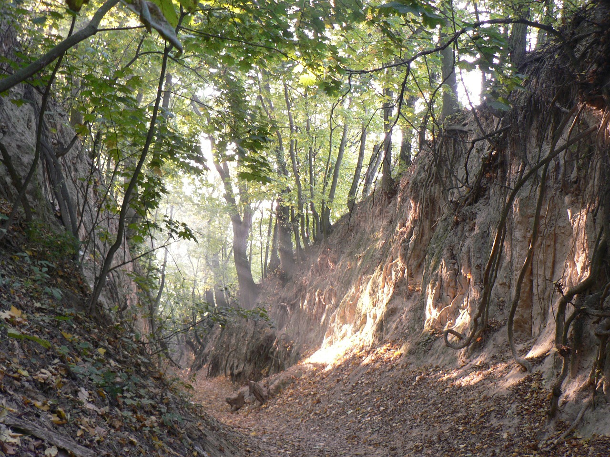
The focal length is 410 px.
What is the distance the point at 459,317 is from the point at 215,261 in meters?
23.6

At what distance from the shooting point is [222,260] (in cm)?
3092

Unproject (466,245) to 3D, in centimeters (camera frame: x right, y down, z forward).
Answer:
(320, 34, 823)

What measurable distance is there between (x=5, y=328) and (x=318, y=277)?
1356 centimetres

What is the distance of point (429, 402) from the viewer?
6.85m

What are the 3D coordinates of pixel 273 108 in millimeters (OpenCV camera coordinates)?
(-1388, -5271, 18156)

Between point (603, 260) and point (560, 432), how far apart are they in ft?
6.20

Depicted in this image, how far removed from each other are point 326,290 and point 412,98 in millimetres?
7237

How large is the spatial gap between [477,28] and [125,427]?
175 inches

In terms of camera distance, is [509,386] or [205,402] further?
[205,402]

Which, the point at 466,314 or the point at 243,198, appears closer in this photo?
the point at 466,314

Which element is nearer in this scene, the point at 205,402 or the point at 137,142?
the point at 137,142

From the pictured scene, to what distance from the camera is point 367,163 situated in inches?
803

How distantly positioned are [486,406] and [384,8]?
5.17 metres

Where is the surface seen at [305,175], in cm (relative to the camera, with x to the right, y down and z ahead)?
(3, -231, 1805)

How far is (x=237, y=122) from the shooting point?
570 centimetres

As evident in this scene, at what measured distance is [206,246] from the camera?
92.1 ft

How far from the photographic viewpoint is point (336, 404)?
8914mm

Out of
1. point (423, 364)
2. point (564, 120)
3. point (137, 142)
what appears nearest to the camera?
point (564, 120)

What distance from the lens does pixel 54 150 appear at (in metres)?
6.55

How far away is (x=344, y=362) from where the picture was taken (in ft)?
35.7

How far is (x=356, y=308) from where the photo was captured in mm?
12234

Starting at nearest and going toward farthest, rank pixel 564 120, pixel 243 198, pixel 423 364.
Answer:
pixel 564 120 < pixel 423 364 < pixel 243 198
